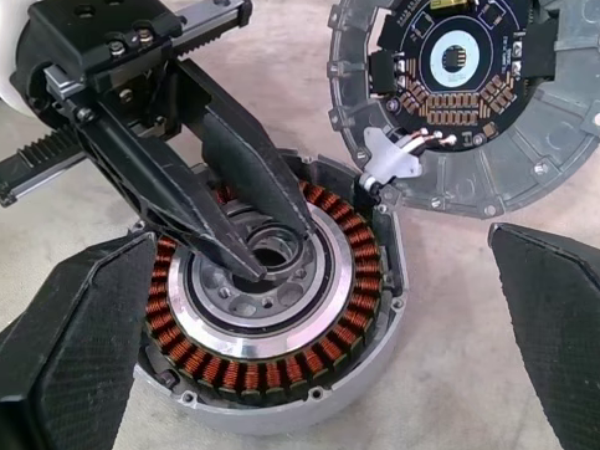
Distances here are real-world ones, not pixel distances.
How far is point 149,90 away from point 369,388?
0.128 metres

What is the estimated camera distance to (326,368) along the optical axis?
14.2 centimetres

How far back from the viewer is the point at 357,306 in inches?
5.79

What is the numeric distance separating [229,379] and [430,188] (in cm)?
8.1

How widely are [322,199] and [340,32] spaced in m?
0.056

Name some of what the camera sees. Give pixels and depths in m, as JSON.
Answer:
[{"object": "lid", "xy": [486, 54], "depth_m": 0.132}, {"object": "small white connector", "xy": [398, 159], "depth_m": 0.151}, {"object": "motor housing", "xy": [276, 316], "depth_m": 0.150}]

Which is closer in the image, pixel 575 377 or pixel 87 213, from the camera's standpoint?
pixel 575 377

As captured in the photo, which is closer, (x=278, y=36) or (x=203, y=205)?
(x=203, y=205)

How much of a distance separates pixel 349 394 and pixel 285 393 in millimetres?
19

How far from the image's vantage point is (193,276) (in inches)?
6.34

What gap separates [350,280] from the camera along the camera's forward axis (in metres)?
0.150

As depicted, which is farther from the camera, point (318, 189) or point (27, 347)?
point (318, 189)

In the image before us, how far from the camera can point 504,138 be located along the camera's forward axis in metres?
0.130

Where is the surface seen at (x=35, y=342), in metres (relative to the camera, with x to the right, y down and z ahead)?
(-0.033, 0.015, 0.061)

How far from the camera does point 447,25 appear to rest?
0.138m

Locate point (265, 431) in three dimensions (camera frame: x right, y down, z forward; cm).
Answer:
(-1.1, 6.2, 15.1)

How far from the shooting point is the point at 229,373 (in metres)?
0.146

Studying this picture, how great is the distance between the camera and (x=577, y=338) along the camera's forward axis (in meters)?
0.076
